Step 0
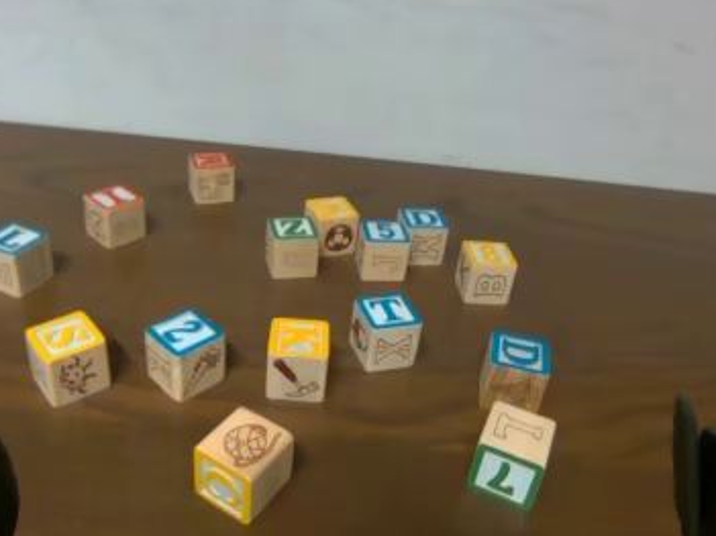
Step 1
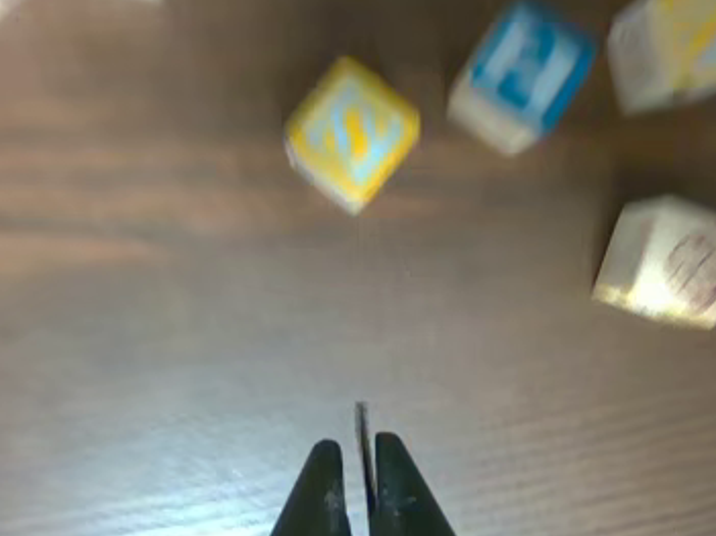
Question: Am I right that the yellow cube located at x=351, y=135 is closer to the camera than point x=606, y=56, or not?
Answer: yep

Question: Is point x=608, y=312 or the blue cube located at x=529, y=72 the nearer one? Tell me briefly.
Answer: The blue cube located at x=529, y=72, I think.

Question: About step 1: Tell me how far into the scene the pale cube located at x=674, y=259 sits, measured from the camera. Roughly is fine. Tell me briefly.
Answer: The camera is 204 mm from the pale cube located at x=674, y=259.

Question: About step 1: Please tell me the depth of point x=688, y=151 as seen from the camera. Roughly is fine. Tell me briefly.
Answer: 237 mm or so.

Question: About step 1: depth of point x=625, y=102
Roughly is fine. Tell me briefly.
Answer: The depth is 235 mm.

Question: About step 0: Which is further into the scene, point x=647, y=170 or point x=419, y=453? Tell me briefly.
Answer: The more distant is point x=647, y=170.

